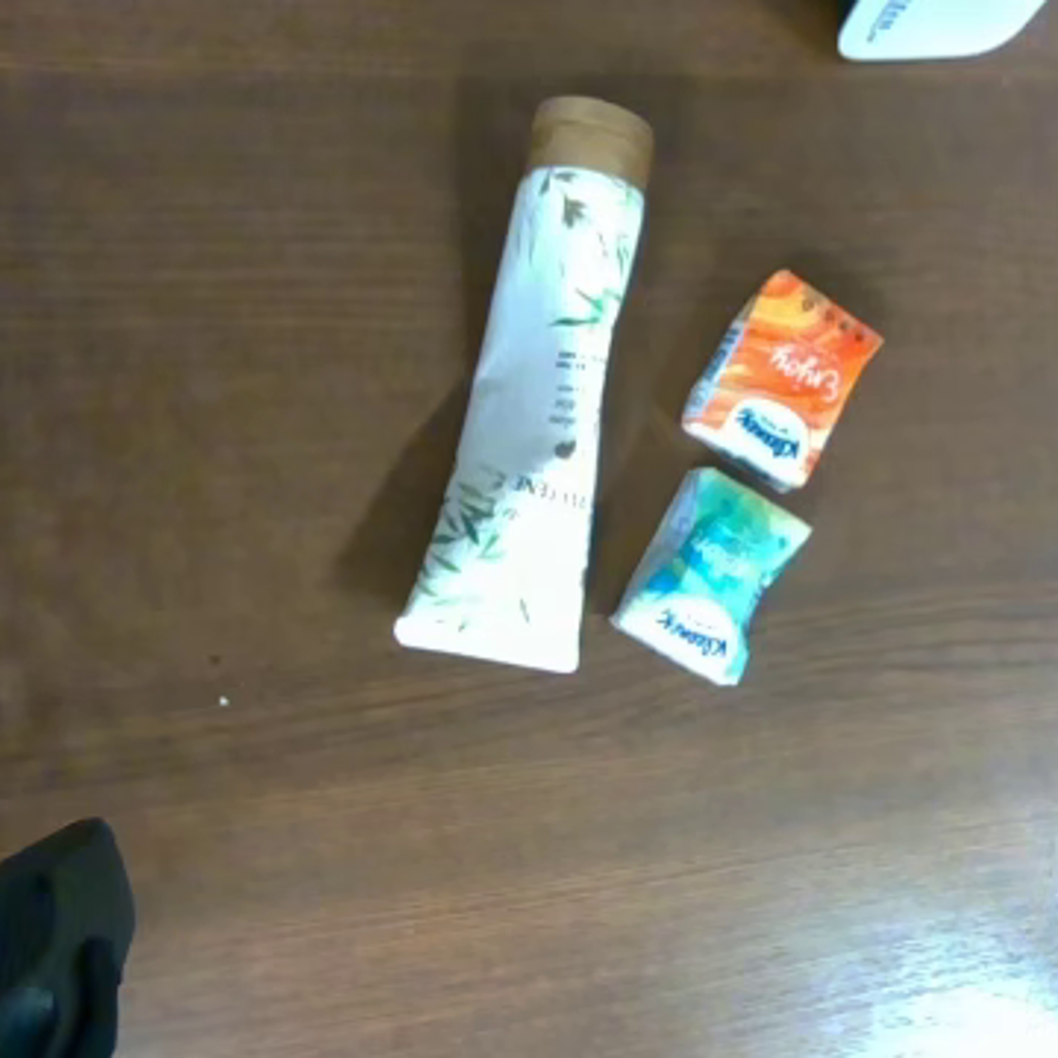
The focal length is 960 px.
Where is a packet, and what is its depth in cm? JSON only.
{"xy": [724, 548], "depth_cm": 36.5}
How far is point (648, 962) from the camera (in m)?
0.387
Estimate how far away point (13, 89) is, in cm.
35.3
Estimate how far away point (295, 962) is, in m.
0.358
